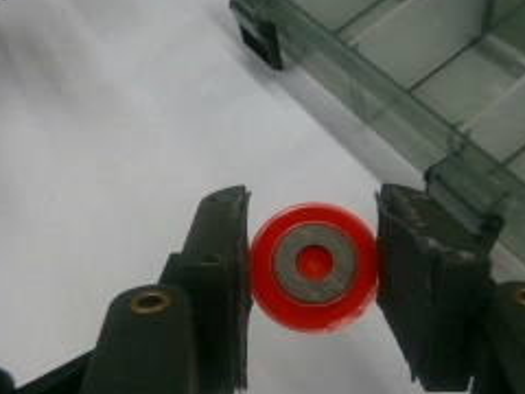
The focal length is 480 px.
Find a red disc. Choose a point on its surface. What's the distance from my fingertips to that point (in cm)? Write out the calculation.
Where the fingertips would meet: at (316, 264), depth ≈ 11.2 cm
Red disc: at (320, 222), depth ≈ 9.3 cm
Ahead = object depth - fingertip depth = 9.3 - 11.2 = -1.9 cm
Right of the fingertips ≈ -0.1 cm
Down from the fingertips ≈ -0.9 cm
Distance = sqrt(ahead^2 + right^2 + down^2) = sqrt((-1.9)^2 + (-0.1)^2 + (-0.9)^2) = 2.1 cm
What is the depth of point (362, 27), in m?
0.211
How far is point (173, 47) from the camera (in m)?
0.238
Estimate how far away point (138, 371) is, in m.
0.057
